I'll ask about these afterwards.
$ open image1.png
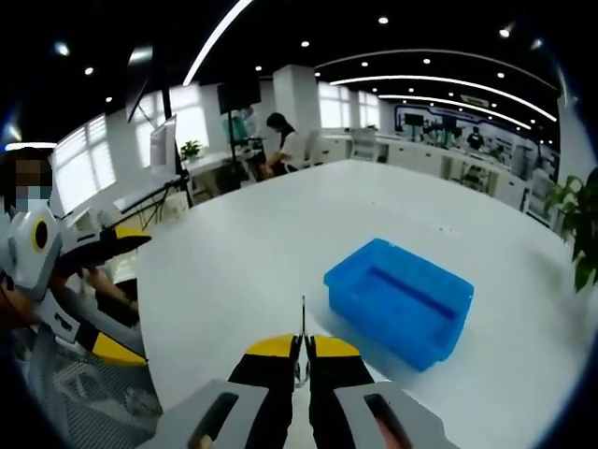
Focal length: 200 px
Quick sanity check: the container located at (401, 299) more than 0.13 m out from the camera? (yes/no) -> Yes.
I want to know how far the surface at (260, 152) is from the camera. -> 2.24 m.
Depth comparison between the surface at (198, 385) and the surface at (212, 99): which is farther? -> The surface at (212, 99).
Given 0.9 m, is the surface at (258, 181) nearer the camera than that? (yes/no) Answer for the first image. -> No.
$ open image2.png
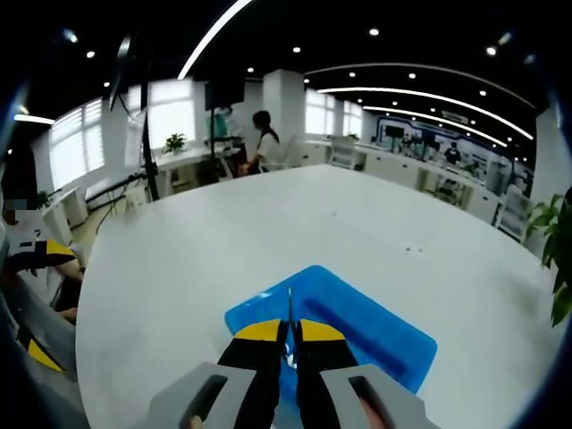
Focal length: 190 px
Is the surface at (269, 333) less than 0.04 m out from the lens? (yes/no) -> No.
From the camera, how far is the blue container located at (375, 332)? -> 0.16 m.
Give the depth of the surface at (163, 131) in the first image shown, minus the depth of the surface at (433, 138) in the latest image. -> -3.05 m.
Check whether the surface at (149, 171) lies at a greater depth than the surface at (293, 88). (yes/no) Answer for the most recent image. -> No.
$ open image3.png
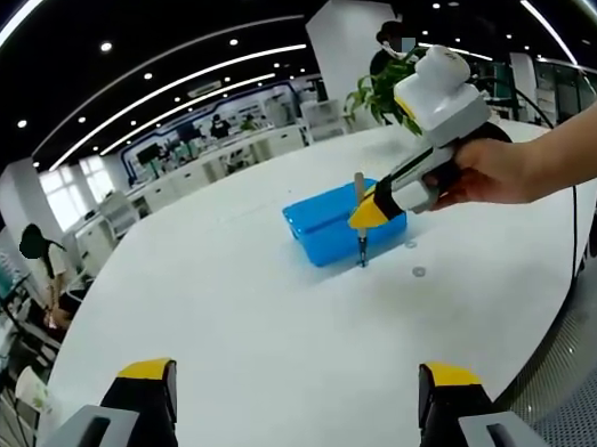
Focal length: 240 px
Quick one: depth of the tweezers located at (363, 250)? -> 0.27 m.
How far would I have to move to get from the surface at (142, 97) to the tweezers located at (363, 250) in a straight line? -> 5.35 m.
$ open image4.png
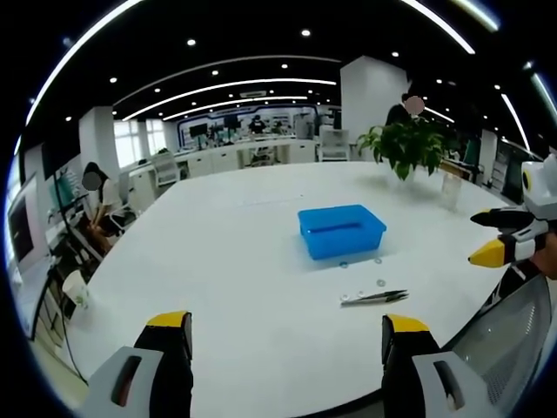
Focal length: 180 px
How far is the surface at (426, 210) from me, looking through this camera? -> 0.52 m.
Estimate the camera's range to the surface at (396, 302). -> 0.24 m.
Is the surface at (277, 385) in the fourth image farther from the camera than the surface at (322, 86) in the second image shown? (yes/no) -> No.
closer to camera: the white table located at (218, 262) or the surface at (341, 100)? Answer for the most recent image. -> The white table located at (218, 262).
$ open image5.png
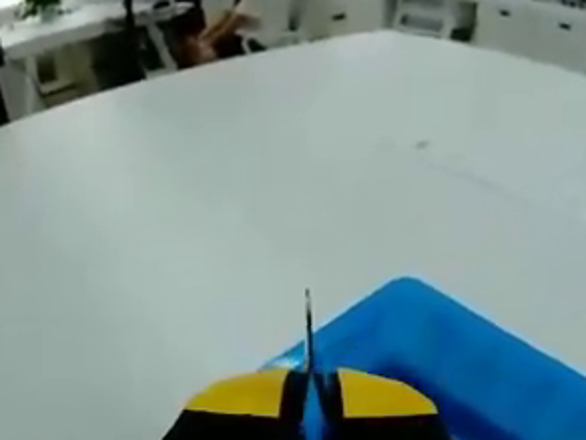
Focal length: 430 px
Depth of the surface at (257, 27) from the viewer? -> 2.01 m.
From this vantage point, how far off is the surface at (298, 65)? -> 0.70 m.
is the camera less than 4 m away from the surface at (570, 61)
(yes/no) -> Yes.
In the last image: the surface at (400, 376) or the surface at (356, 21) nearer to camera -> The surface at (400, 376).
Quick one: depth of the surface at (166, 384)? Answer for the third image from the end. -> 0.07 m.
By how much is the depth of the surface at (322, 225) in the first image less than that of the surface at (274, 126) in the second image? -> 3.42 m.
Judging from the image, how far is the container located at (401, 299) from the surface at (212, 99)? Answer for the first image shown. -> 4.95 m.
